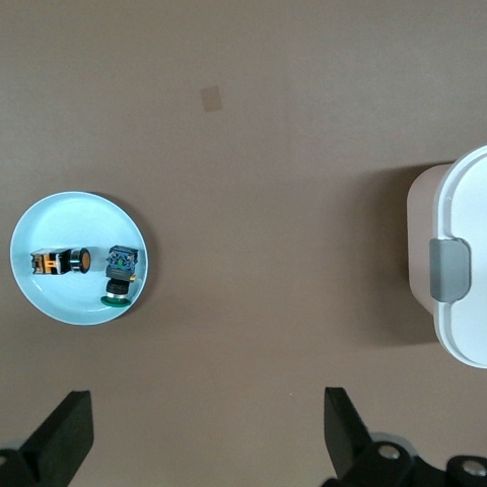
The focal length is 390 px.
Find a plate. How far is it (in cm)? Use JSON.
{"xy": [73, 218], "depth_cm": 53.2}
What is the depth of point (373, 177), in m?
0.52
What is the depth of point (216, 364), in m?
0.58
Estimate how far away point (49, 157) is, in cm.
51.7
